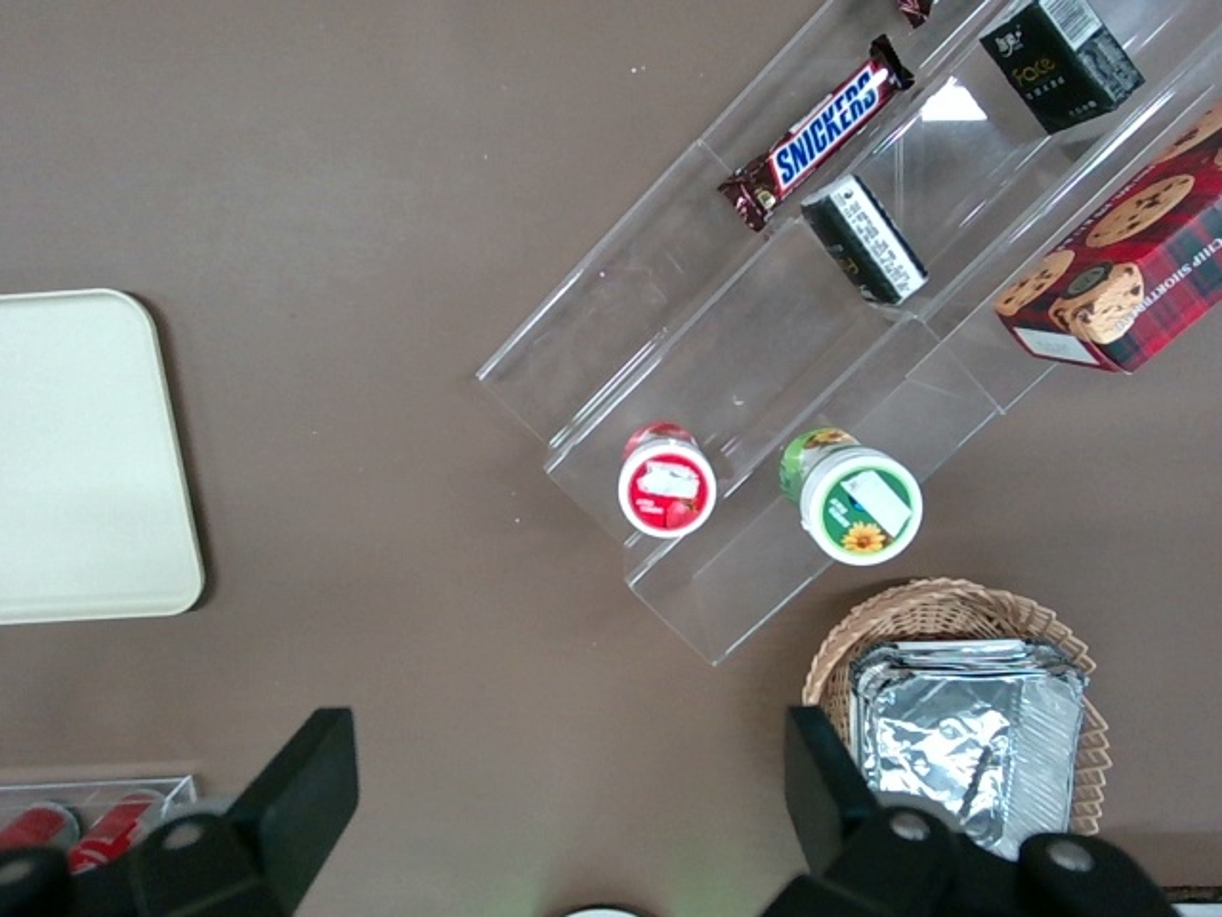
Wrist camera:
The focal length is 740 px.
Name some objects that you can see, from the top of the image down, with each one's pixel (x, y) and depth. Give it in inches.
- chocolate bar: [1062, 60]; 15.3 in
- chocolate bar: [764, 182]; 19.6 in
- chocolate bar: [860, 235]; 16.2 in
- red cookie box: [1146, 264]; 12.6 in
- clear plastic bin: [638, 287]; 21.8 in
- clear plastic organizer: [695, 318]; 21.8 in
- white tray: [96, 522]; 23.6 in
- wicker basket: [930, 608]; 23.2 in
- foil-wrapped package: [988, 732]; 22.5 in
- clear plastic organizer: [88, 801]; 25.7 in
- red can: [42, 824]; 24.9 in

